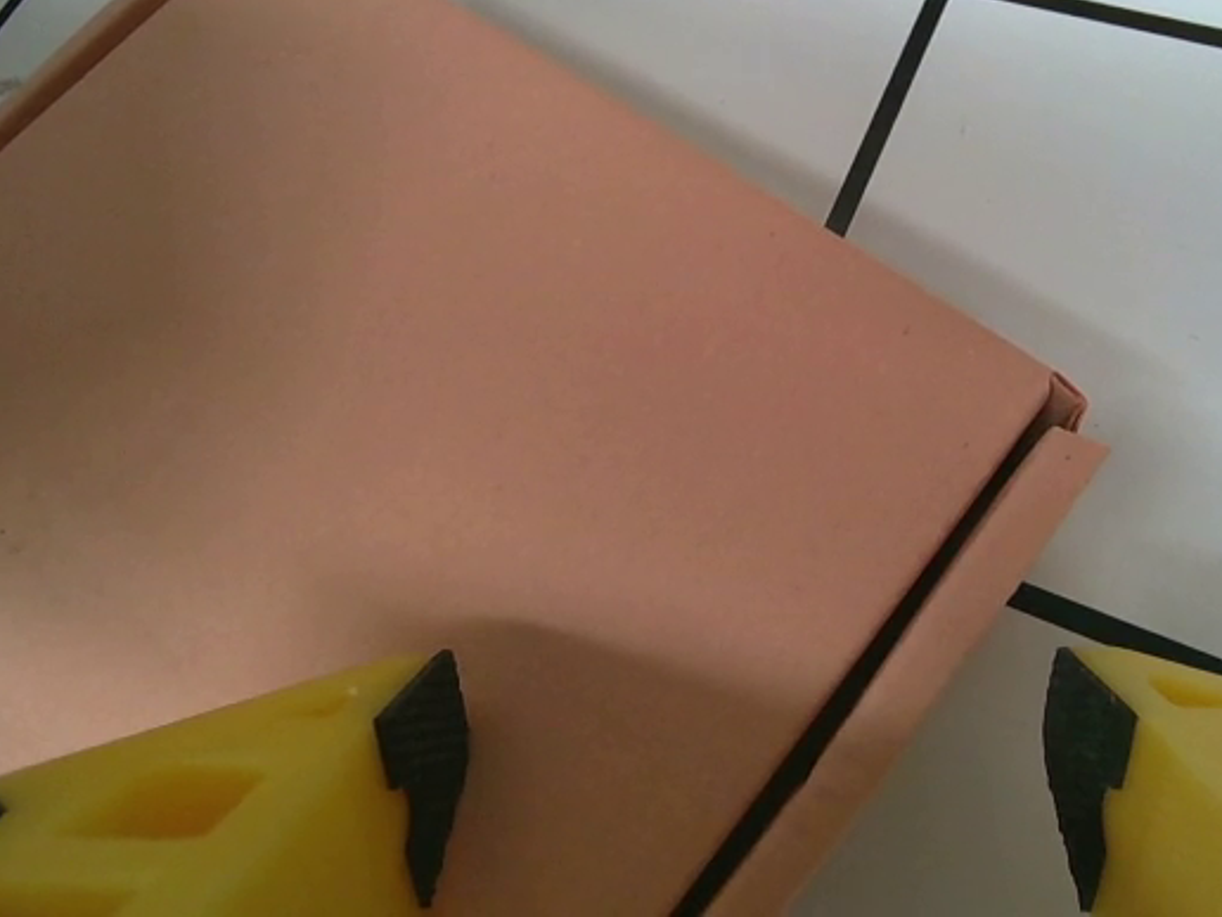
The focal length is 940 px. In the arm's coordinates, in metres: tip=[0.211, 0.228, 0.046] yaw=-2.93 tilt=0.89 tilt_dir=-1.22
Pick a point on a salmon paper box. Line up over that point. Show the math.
Salmon paper box: at (382, 347)
Spot straight below the gripper: (751, 703)
Gap right in the picture ~ -0.043 m
Gap up in the picture ~ 0.041 m
Picture right, in the arm's axes = (cos(yaw), sin(yaw)) = (cos(-2.93), sin(-2.93)) = (-0.978, -0.210)
Picture up, in the arm's axes = (-sin(yaw), cos(yaw)) = (0.210, -0.978)
Move = gap right * picture right + gap up * picture up = -0.043 * (-0.978, -0.210) + 0.041 * (0.210, -0.978) = (0.051, -0.031) m
Goal = tip + move = (0.211, 0.228) + (0.051, -0.031) = (0.262, 0.197) m
Length of the move = sqrt(0.051**2 + (-0.031)**2) = 0.060 m
Lined up already (within 0.02 m)? 0.060 >= 0.02, so no
